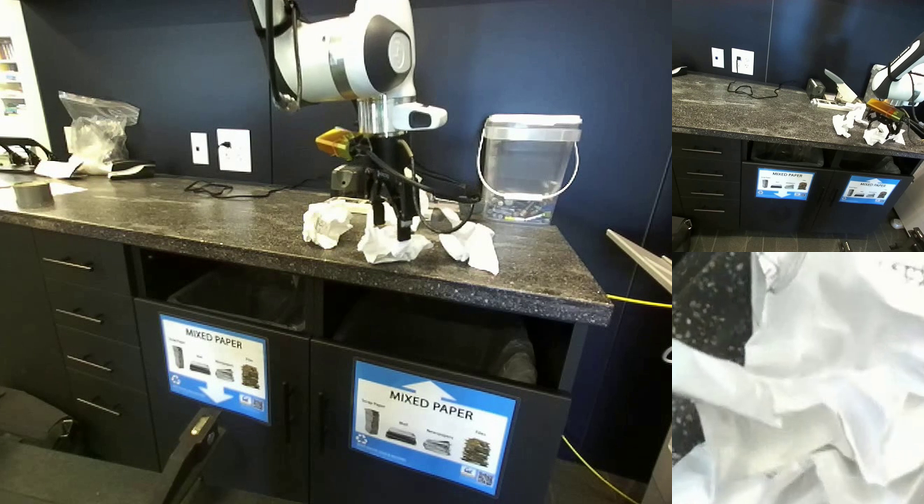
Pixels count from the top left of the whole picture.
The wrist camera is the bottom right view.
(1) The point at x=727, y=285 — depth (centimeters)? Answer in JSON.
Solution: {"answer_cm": 19.4}
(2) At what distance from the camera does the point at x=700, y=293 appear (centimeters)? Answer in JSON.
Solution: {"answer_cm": 19.4}
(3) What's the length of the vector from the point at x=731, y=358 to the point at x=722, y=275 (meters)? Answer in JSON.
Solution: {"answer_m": 0.031}
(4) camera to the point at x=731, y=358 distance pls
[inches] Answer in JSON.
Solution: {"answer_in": 8.2}
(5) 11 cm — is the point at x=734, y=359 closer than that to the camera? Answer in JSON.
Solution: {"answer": false}
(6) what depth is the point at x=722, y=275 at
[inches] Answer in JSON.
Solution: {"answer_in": 7.6}
